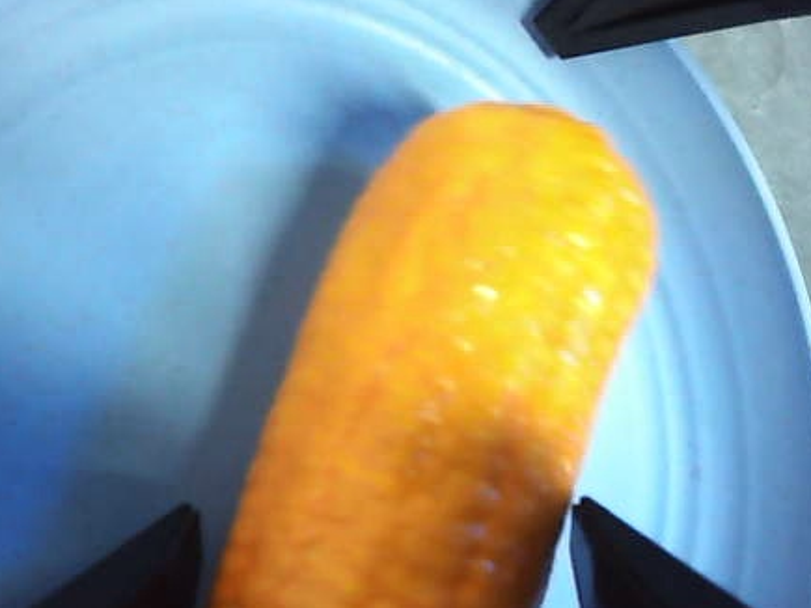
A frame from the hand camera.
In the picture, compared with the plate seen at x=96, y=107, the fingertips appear lower.
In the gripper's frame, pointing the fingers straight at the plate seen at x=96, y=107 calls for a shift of 5 centimeters left and 6 centimeters up.
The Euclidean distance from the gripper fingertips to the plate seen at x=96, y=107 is 8 centimeters.
